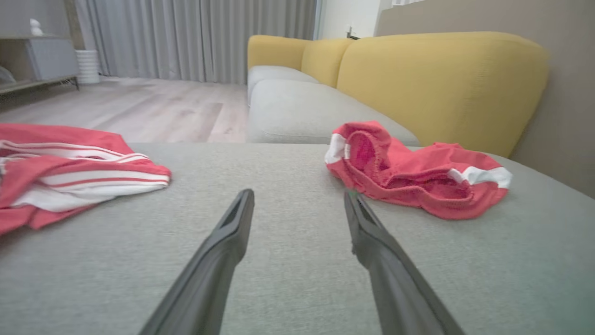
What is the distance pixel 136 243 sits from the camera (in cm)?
19.9

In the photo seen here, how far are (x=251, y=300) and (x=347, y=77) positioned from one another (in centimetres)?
153.5

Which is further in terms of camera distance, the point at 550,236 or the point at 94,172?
the point at 550,236

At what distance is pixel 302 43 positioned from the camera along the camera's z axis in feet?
8.446

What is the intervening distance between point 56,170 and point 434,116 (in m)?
0.923

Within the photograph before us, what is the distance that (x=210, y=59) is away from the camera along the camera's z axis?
3269 mm

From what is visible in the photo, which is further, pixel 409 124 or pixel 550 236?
pixel 409 124

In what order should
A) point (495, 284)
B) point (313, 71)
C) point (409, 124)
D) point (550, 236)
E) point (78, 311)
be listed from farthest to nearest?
point (313, 71) → point (409, 124) → point (550, 236) → point (495, 284) → point (78, 311)

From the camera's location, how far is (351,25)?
2.114 m

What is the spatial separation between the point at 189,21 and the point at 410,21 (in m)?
2.947

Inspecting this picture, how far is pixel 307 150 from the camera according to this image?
43.1 cm

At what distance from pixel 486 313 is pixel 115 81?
3845mm

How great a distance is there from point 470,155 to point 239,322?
390 mm

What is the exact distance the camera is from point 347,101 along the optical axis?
3.465 feet

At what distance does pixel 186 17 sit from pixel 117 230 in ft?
12.381

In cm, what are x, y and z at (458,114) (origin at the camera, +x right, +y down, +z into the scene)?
(50.5, -19.9, 69.9)

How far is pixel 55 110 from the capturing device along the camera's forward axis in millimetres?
1615

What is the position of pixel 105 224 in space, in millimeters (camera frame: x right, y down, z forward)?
(-186, 45, 213)

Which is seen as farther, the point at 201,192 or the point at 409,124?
the point at 409,124

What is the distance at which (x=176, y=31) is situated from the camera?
9.899 ft

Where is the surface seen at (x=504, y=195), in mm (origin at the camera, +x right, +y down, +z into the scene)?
(321, 28, 341)

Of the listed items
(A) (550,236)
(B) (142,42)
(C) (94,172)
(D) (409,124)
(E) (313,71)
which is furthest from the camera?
(B) (142,42)

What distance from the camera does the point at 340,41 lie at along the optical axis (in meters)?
1.713
